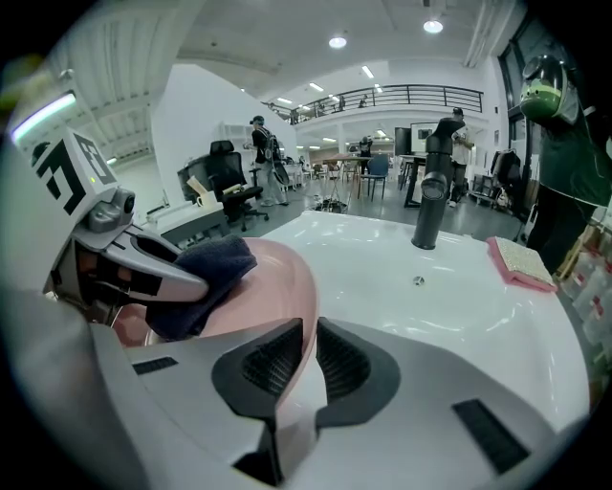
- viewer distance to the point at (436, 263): 0.189 metres
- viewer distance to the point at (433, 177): 0.116 metres
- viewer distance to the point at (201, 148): 1.910 metres
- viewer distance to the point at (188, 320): 0.114 metres
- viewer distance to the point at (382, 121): 3.350 metres
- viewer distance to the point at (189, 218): 0.710 metres
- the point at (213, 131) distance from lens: 2.000 metres
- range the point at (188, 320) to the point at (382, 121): 5.652 metres
